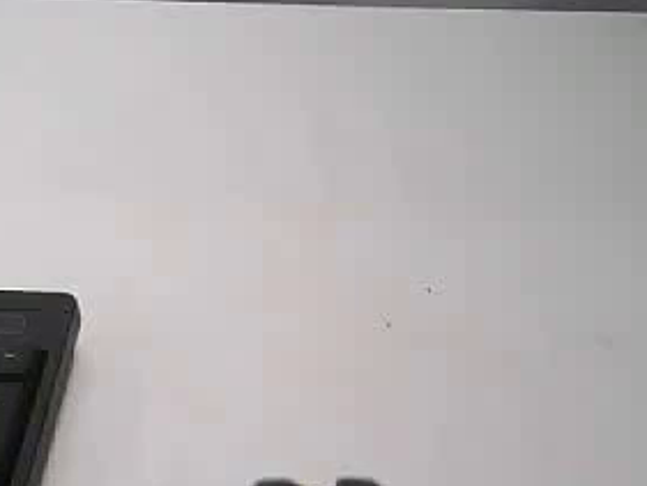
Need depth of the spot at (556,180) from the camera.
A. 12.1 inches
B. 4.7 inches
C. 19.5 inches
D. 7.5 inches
C
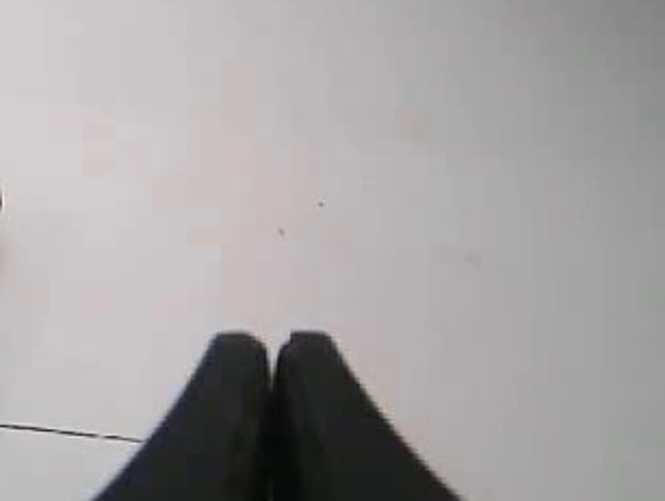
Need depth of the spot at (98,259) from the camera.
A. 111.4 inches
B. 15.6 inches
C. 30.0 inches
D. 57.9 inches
B
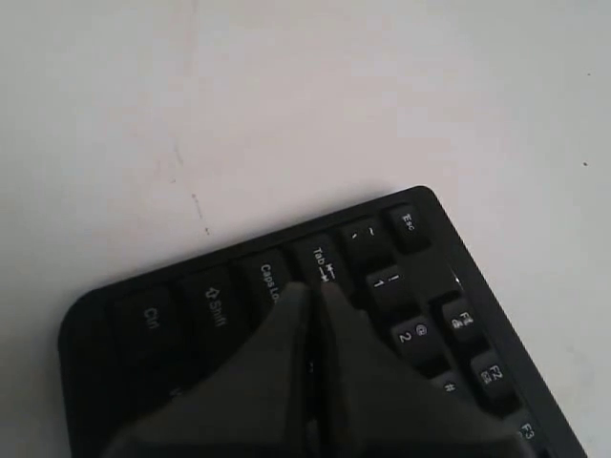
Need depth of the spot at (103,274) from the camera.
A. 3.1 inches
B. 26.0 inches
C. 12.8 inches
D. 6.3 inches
D
